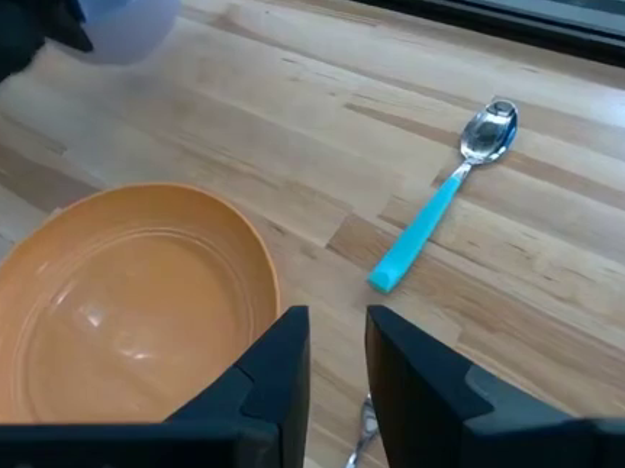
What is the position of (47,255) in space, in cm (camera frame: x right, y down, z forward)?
(-22.8, 1.9, 39.4)

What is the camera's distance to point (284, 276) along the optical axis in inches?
14.70

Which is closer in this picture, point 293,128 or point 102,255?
point 102,255

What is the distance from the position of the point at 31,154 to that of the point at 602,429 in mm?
575

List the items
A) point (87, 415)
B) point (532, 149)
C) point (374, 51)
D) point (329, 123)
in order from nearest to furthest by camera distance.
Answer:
point (87, 415) < point (532, 149) < point (329, 123) < point (374, 51)

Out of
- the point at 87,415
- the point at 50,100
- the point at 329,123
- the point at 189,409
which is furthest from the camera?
the point at 50,100

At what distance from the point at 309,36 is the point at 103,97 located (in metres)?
0.242

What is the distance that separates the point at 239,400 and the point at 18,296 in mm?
395

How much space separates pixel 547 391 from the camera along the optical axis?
30.2 cm

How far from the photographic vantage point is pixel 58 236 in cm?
40.1

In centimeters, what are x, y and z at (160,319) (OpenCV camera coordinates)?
(-12.2, 6.8, 37.0)

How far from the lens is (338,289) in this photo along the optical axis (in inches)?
14.19

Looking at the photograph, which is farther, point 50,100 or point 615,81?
point 50,100

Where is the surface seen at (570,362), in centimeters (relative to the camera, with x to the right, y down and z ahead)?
(16.7, 8.4, 30.8)

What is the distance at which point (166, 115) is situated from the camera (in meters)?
0.494

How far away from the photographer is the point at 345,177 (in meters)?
0.415

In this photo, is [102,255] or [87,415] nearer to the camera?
[87,415]

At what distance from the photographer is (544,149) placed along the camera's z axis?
39.7cm

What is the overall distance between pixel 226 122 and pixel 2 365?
0.963ft

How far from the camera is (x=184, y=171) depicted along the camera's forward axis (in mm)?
448

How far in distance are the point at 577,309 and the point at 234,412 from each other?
1.080 feet

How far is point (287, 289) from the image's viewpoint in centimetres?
36.7

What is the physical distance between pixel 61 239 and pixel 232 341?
0.184m
